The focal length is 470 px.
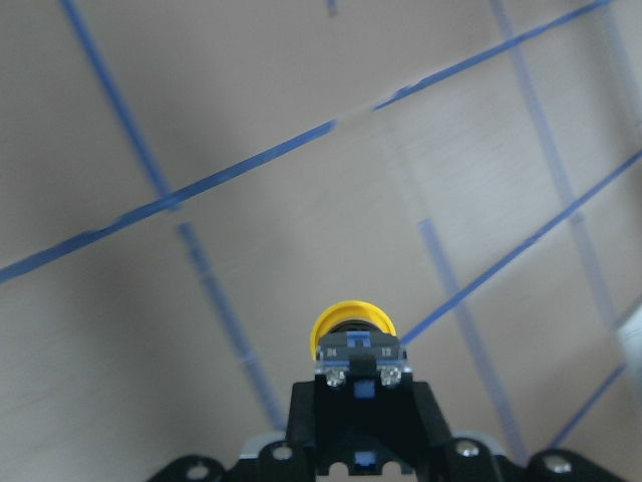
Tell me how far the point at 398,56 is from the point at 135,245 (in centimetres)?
35.0

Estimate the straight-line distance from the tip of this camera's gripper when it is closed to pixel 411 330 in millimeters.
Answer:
359

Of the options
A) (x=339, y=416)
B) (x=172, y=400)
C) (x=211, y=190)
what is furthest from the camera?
(x=211, y=190)

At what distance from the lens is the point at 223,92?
427 millimetres

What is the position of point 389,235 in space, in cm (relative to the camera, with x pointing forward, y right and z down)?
(50.3, 7.1, -0.8)

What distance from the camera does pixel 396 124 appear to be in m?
0.52

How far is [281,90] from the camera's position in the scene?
1.492ft

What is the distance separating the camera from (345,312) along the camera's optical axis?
0.20 m

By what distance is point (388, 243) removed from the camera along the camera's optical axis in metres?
0.50

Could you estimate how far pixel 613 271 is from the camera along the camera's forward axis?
69.1cm

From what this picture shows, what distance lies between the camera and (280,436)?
0.409 ft

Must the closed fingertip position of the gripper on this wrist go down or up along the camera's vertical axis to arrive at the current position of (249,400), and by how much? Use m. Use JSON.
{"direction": "down", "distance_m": 0.084}

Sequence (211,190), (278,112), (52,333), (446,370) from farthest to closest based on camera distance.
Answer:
1. (446,370)
2. (278,112)
3. (211,190)
4. (52,333)

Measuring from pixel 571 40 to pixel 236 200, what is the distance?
57.2 cm

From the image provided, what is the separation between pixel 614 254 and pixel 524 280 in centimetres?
20.5

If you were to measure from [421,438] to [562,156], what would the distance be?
24.82 inches

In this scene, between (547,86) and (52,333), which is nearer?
(52,333)

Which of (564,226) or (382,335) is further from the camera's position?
(564,226)

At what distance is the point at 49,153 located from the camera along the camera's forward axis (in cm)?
35.8

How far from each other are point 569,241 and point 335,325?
56.1 centimetres

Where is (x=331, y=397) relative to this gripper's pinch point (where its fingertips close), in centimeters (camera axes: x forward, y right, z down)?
(-2.2, -1.0, -1.2)

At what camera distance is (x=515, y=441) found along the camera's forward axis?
569 mm

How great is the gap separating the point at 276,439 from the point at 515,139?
23.00 inches

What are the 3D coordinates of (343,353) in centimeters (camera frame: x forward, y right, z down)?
(15.1, 0.6, 3.6)

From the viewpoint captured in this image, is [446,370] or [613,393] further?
[613,393]

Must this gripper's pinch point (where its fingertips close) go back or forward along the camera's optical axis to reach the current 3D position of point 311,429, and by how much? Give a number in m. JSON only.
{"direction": "back", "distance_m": 0.033}

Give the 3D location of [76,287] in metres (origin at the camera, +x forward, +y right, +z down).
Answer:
(0.360, -0.191, 0.035)
